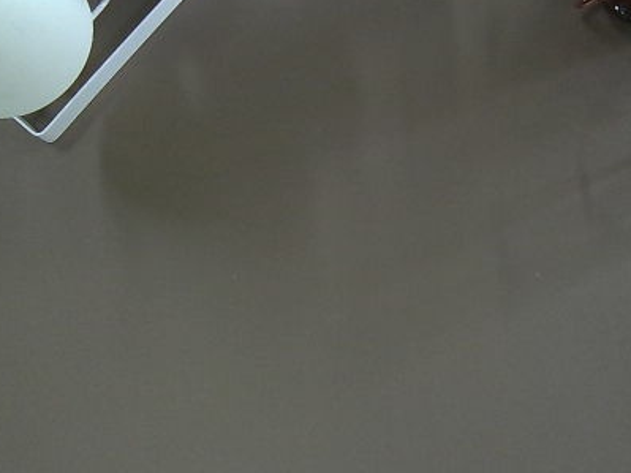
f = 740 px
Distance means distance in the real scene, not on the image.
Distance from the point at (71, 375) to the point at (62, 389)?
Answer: 9 millimeters
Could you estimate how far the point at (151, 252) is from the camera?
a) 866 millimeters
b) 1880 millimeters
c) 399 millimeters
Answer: c)
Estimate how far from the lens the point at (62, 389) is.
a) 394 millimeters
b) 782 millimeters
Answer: a)
